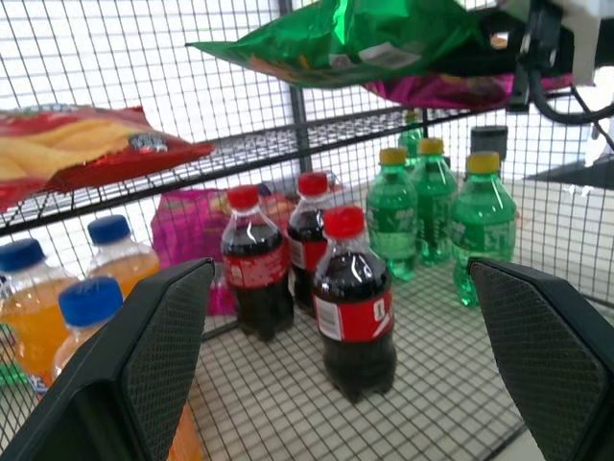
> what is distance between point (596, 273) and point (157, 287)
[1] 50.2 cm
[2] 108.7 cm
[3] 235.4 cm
[1] 50.2 cm
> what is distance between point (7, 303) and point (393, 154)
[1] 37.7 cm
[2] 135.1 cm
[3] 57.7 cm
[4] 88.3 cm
[1] 37.7 cm
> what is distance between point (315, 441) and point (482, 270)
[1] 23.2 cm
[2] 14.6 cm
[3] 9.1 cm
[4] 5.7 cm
[1] 23.2 cm
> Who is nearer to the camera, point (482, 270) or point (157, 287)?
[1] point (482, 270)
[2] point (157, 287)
[2] point (157, 287)
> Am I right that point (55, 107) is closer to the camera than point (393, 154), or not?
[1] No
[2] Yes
[2] Yes
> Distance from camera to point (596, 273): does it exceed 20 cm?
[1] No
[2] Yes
[2] Yes
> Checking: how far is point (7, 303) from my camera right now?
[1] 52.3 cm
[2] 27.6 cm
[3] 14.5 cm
[2] 27.6 cm
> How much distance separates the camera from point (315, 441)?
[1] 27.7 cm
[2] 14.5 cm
[1] 27.7 cm
